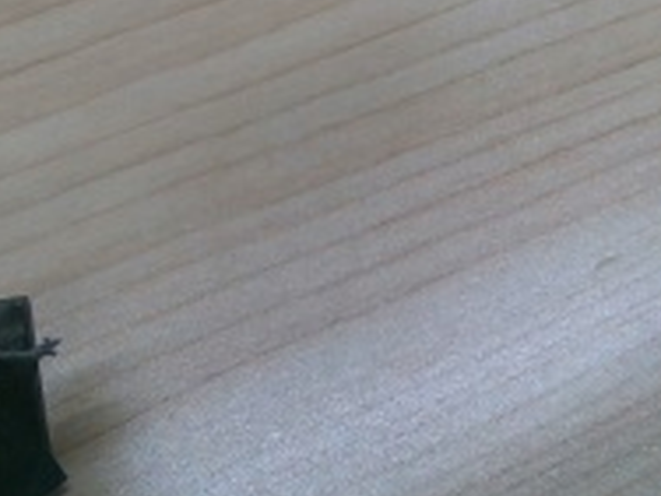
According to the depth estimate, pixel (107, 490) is 0.100 metres from the camera.
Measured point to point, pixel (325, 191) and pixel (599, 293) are 0.044 metres apart.
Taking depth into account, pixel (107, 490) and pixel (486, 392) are 0.053 metres apart.
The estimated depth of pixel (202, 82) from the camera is 0.130 metres.
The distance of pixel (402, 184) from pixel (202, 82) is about 0.039 metres.
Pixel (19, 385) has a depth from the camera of 0.081 metres.
